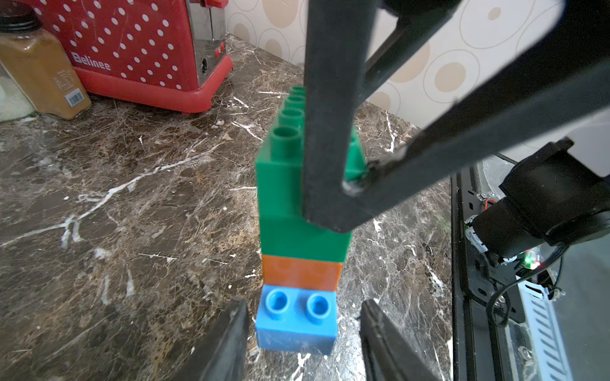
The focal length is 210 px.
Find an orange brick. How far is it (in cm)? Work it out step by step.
Location: (287, 271)
Opposite edges: (263, 269), (339, 277)
Size in pixels = sqrt((339 - 263)^2 + (277 - 269)^2) = 76 px
Real size ≈ 3.0 cm
Distance from the camera = focal length * real size / size in pixels = 210 * 3.0 / 76 = 8.3 cm
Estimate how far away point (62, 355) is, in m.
0.15
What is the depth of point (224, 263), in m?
0.22
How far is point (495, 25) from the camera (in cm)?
40.8
